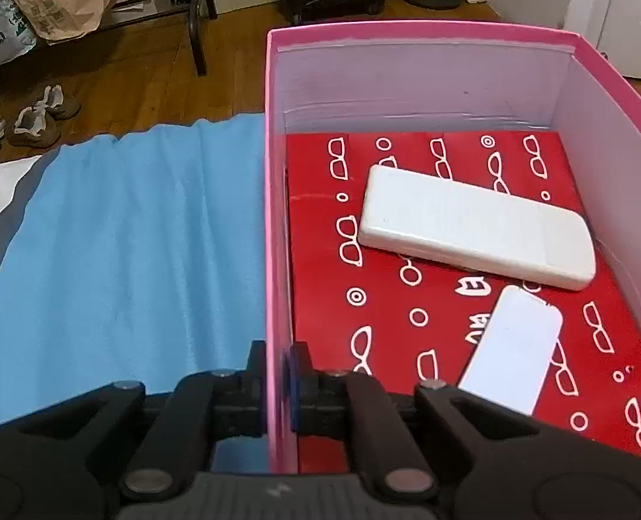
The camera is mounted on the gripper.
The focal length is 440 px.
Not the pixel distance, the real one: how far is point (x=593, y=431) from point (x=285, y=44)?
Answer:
26.2cm
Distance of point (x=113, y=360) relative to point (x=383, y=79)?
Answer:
23.2cm
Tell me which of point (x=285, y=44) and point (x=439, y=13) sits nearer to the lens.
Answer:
point (x=285, y=44)
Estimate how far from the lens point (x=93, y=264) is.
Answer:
28.0cm
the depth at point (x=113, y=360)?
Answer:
24.0cm
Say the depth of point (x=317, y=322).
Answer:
21.7cm
